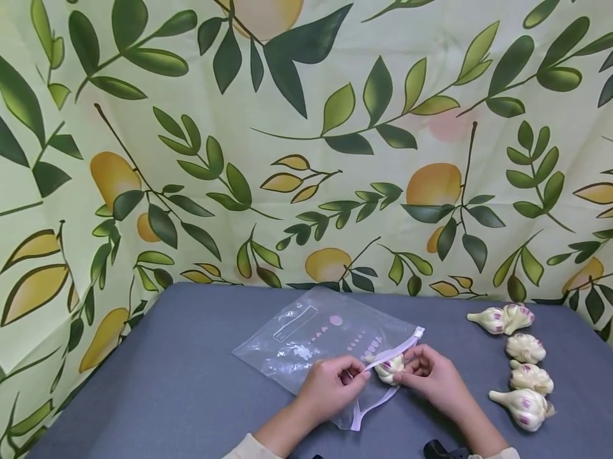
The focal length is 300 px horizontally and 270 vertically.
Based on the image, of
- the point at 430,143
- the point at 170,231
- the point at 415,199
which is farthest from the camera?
the point at 170,231

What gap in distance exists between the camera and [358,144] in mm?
508

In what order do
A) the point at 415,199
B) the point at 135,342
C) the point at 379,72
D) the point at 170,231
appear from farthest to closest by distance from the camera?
1. the point at 170,231
2. the point at 135,342
3. the point at 415,199
4. the point at 379,72

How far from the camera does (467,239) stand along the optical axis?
0.62 metres

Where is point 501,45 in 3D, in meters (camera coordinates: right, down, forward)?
(0.270, -0.284, 0.387)

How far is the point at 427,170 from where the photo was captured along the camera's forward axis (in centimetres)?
51.3

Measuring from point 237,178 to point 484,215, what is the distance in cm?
50.2

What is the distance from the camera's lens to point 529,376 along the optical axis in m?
0.46

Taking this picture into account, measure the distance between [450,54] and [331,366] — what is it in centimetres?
54.0

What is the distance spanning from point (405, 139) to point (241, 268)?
0.48m

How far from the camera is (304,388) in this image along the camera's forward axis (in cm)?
44.9

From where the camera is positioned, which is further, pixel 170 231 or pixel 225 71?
pixel 170 231

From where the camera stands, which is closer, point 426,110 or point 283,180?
point 426,110

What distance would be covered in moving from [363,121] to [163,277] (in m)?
0.60

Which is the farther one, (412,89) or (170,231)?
(170,231)

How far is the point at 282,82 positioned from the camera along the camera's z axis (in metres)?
0.45

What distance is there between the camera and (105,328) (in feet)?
1.70

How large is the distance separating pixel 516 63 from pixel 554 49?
0.182 ft

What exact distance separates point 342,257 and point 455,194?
11.35 inches

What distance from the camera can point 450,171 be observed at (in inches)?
19.73

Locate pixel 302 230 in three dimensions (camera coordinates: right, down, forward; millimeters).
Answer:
(-7, 3, 648)

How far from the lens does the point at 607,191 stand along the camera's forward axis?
1.660ft

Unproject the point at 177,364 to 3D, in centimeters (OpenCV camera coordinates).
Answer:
(-23.3, 27.4, 56.4)
